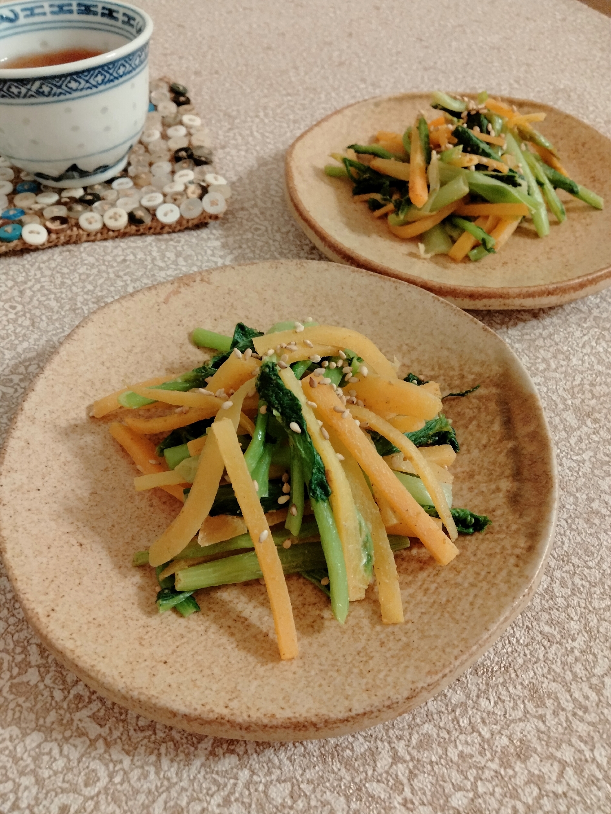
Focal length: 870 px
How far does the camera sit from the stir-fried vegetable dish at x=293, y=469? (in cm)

23.8cm

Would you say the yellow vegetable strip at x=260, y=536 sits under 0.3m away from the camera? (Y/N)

Y

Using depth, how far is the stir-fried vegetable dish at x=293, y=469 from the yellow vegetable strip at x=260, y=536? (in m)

0.026m

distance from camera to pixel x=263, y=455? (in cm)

23.9cm

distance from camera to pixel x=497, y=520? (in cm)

23.9cm

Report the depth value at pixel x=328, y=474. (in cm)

22.9cm

